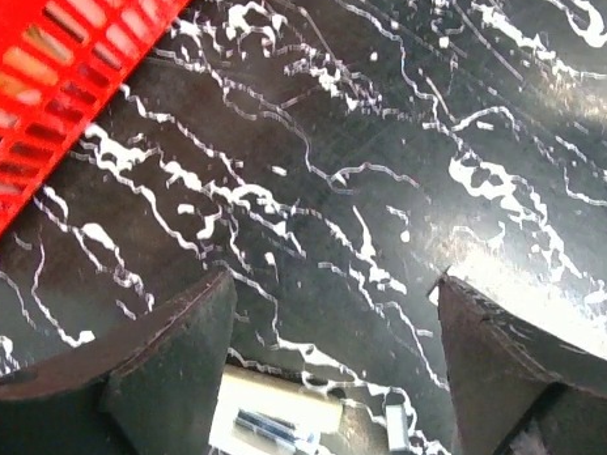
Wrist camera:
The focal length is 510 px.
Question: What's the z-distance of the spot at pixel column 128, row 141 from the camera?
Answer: 36.7cm.

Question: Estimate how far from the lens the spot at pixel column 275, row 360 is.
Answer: 33.4cm.

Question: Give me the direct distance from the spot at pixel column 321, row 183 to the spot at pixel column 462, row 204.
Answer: 9.4cm.

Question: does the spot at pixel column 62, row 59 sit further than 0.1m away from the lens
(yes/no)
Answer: Yes.

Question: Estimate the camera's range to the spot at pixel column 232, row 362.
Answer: 33.8cm.

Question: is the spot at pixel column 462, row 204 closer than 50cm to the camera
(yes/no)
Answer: Yes.

